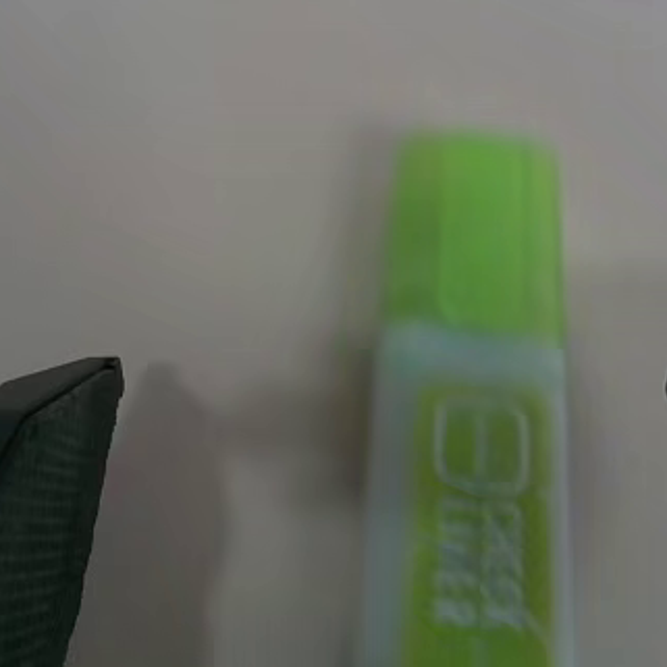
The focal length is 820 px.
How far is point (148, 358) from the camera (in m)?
0.11
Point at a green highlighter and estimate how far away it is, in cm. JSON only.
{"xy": [470, 503], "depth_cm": 9.4}
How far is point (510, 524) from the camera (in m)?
0.09
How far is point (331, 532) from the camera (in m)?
0.11
